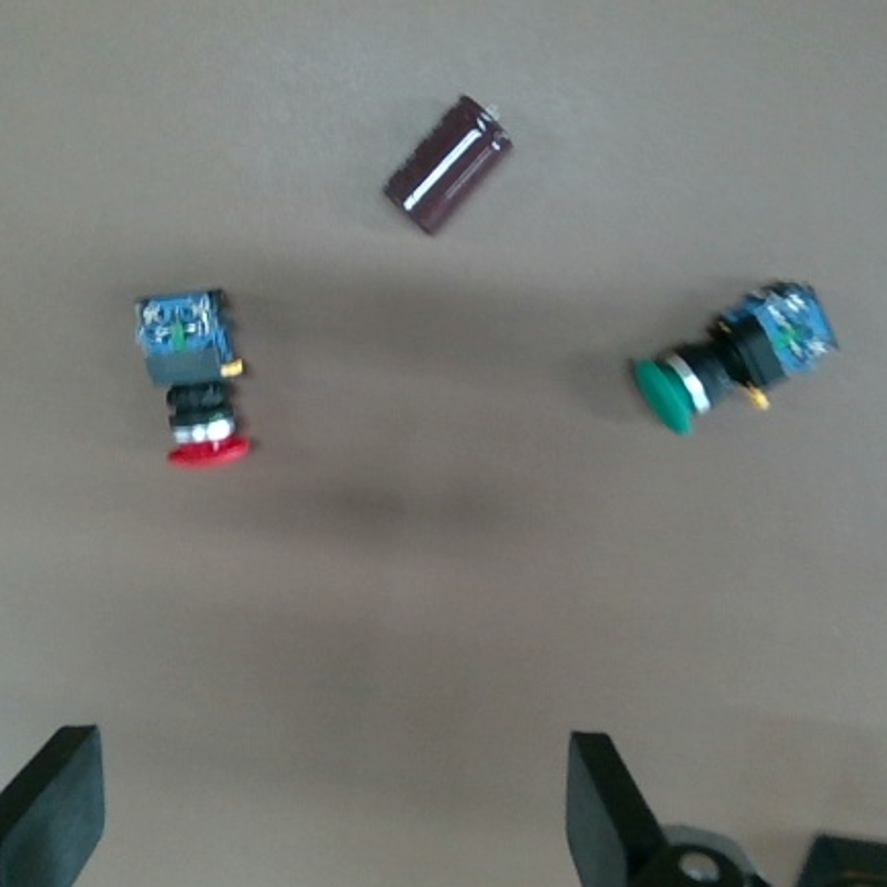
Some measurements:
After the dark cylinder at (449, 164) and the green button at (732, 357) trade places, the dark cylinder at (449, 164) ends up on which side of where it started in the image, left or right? right
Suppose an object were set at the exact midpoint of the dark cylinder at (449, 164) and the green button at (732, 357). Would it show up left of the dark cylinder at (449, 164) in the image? no
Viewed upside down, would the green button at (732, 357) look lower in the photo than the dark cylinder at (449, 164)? no
